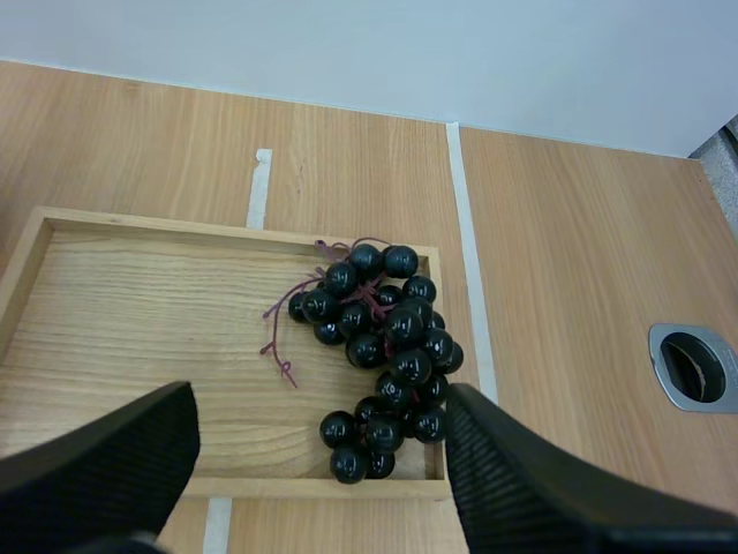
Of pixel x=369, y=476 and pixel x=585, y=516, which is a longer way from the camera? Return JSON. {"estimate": "pixel x=369, y=476"}
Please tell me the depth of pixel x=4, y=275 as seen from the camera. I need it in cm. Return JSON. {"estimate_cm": 27.2}
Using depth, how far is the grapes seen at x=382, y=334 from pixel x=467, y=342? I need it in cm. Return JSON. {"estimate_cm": 8.7}
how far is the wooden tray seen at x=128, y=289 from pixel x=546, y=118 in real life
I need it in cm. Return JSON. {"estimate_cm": 37.0}
